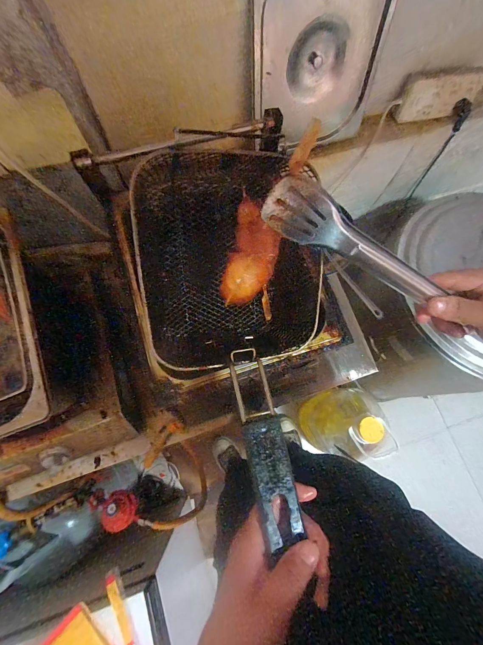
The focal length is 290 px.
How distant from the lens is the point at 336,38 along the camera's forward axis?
21.51 inches

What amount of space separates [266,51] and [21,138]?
1.470 ft

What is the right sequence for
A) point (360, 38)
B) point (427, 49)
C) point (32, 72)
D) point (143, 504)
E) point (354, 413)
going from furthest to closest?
1. point (354, 413)
2. point (143, 504)
3. point (427, 49)
4. point (360, 38)
5. point (32, 72)

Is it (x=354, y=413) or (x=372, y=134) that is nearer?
(x=372, y=134)

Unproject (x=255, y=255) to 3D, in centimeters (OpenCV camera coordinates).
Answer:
(1.3, -6.3, 26.9)

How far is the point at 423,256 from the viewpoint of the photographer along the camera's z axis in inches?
28.54

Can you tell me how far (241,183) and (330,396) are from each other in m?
1.269

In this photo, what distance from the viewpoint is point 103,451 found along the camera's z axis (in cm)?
60.5

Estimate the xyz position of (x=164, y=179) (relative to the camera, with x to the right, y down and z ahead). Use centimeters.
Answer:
(-9.4, -17.4, 35.1)

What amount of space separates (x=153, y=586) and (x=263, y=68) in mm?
1101

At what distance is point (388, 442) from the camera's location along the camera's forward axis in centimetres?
102.1

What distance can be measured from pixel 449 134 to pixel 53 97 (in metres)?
0.906

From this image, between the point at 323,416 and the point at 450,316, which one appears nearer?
the point at 450,316

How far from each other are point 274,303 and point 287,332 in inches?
1.79

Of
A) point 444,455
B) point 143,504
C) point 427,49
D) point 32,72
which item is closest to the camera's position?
point 32,72

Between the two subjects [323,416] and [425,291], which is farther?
[323,416]

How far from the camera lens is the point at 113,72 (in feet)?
1.665

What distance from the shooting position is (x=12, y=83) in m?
0.395

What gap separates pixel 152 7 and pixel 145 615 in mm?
1129

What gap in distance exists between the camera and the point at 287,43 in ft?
1.739

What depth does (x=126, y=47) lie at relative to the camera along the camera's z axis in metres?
0.493

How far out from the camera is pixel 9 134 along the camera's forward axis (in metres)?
0.432

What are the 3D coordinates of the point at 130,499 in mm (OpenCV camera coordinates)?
(-276, 441, 714)
